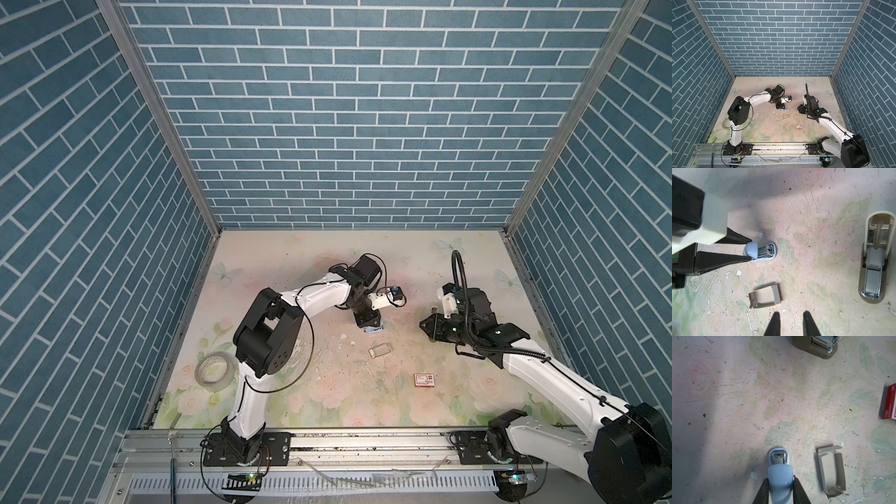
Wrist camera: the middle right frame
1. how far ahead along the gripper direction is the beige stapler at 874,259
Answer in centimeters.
Approximately 6.1 centimeters.
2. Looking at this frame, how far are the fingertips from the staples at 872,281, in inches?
Approximately 4.3 inches.
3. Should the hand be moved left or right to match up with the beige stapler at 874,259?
Right.
